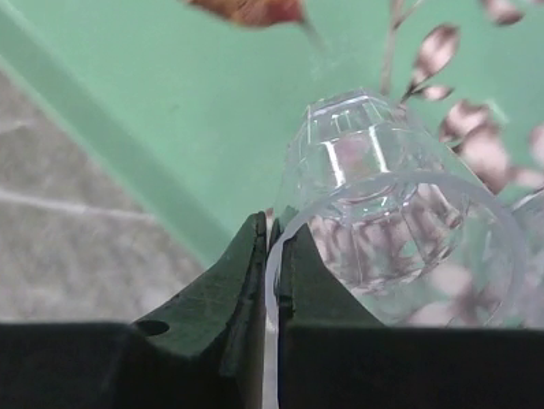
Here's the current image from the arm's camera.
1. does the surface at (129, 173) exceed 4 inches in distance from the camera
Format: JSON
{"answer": true}
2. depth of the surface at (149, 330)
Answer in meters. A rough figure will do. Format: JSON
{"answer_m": 0.07}
